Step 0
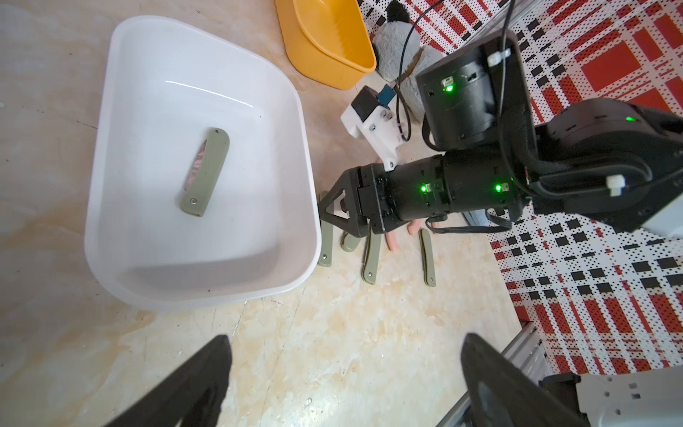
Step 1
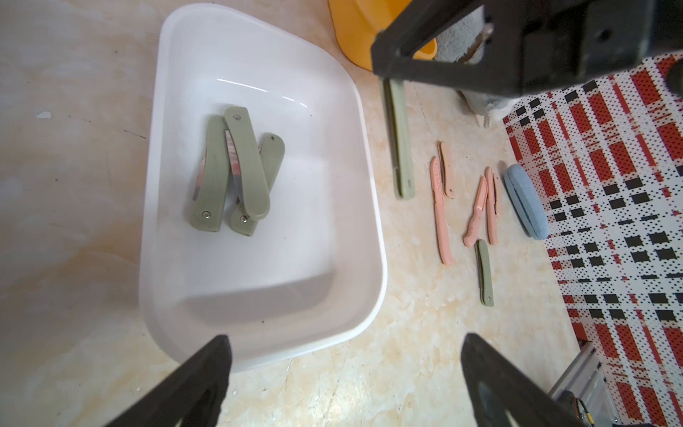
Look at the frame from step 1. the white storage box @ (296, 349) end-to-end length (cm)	25.0
